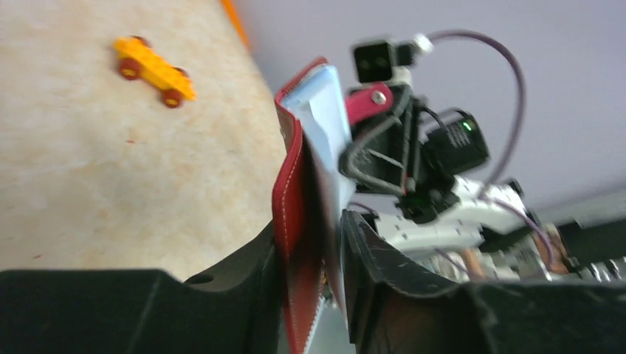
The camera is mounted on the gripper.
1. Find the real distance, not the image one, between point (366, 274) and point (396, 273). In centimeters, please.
0.8 centimetres.
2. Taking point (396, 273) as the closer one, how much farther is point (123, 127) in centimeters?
29.7 centimetres.
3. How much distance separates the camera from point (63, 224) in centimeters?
28.7 centimetres.
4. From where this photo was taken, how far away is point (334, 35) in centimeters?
73.1 centimetres.
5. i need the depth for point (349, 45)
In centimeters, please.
73.0 centimetres.
